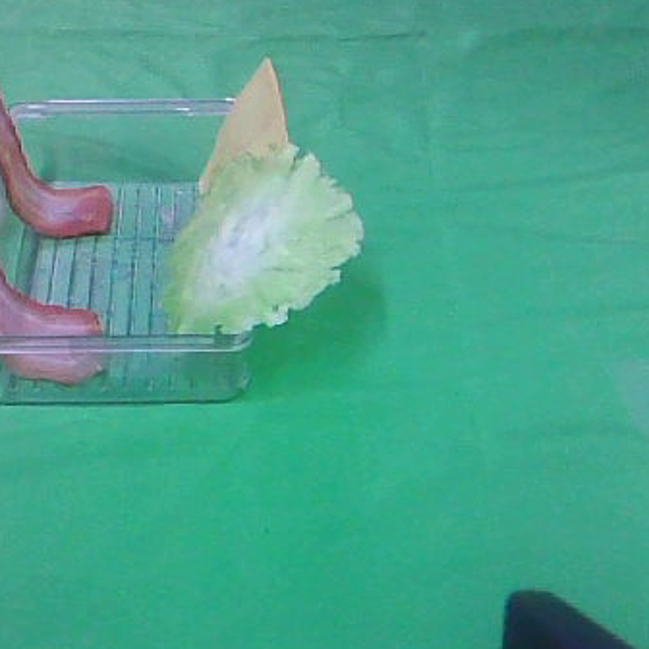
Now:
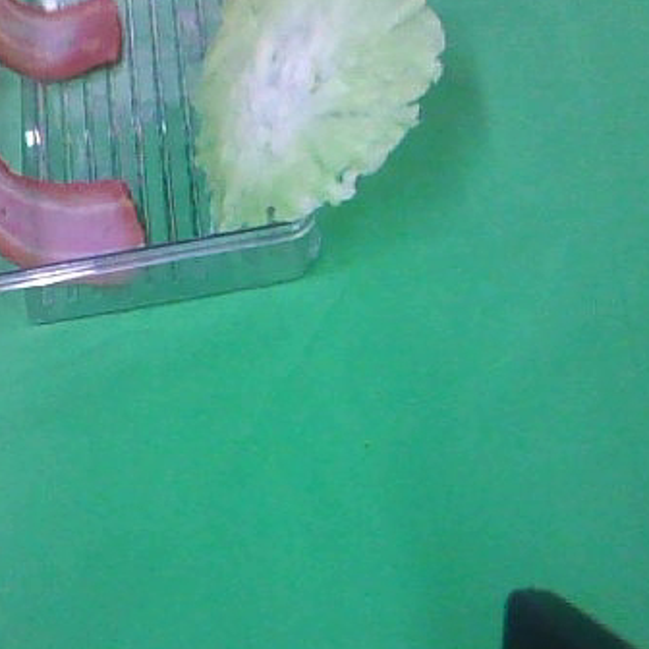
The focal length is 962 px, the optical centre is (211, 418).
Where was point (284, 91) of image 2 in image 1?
[240, 251]
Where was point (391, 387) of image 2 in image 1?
[293, 489]
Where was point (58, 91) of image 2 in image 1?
[53, 246]
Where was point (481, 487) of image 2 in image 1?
[359, 573]
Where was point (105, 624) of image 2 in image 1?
[14, 647]
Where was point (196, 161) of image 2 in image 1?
[158, 305]
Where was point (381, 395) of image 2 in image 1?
[284, 493]
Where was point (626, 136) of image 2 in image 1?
[491, 343]
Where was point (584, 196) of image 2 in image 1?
[456, 377]
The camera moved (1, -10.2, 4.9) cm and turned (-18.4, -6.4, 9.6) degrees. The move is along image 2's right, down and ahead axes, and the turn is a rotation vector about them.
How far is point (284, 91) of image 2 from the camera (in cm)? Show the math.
In image 1: (240, 251)
Lens distortion: small
Corrected for the turn = (240, 251) rotated by (18.4, 6.4, -9.6) degrees = (298, -113)
Shift in y = -113 - 91 = -204 px
Pixels from centre = -113 - 418 = -531 px
Depth = (focal length · move down - pixels from centre · move ahead) / shift = (962 · (-10.2) - (-531) · 4.9) / (-204) = (-9812.4 - (-2601.9)) / (-204) = -7210.5 / (-204) = 35.3 cm
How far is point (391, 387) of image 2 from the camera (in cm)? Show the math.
In image 1: (293, 489)
Lens distortion: small
Corrected for the turn = (293, 489) rotated by (18.4, 6.4, -9.6) degrees = (392, 150)
Shift in y = 150 - 387 = -237 px
Pixels from centre = 150 - 418 = -268 px
Depth = (focal length · move down - pixels from centre · move ahead) / shift = (962 · (-10.2) - (-268) · 4.9) / (-237) = (-9812.4 - (-1313.2)) / (-237) = -8499.2 / (-237) = 35.9 cm
